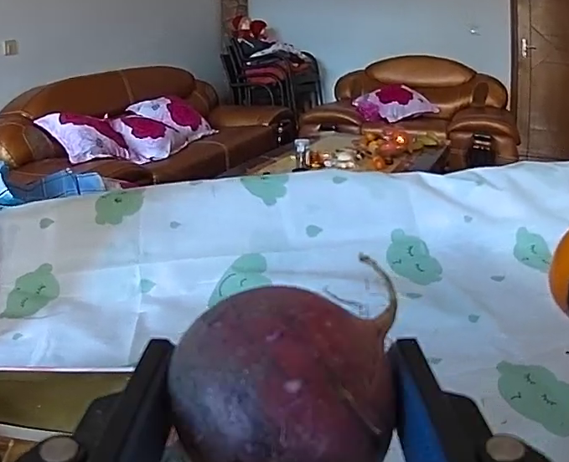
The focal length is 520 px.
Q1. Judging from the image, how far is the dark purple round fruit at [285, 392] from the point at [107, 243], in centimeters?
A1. Approximately 35.9 cm

